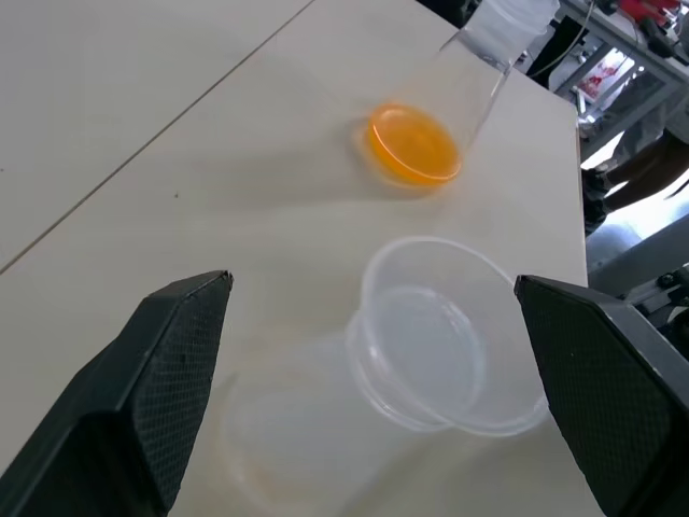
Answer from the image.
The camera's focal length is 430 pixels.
[request] Would you say point (x=252, y=78) or point (x=559, y=320) is farther from the camera?
A) point (x=252, y=78)
B) point (x=559, y=320)
[reply] A) point (x=252, y=78)
[request] Range to point (x=616, y=373)?
A) 5.1 in
B) 2.6 in
C) 9.9 in
D) 1.3 in
[reply] B) 2.6 in
[request] Not the pixel distance, the real one: how far is point (x=150, y=125) from point (x=655, y=331)?
A) 23.8 in
B) 47.7 in
C) 11.9 in
D) 95.3 in
[reply] C) 11.9 in
[request] Point (x=655, y=331) or point (x=390, y=137): which one is nearer the camera?
A) point (x=390, y=137)
B) point (x=655, y=331)
[reply] B) point (x=655, y=331)
[request] which one is more distant point (x=642, y=347) or point (x=150, y=125)
A) point (x=150, y=125)
B) point (x=642, y=347)
[reply] A) point (x=150, y=125)
[request] Work out how far point (x=642, y=347) is from point (x=616, y=373). Use inches.
[reply] 0.2 in
[request] How far is point (x=252, y=78) away from point (x=390, y=137)?
A) 5.1 in
B) 11.0 in
[reply] A) 5.1 in
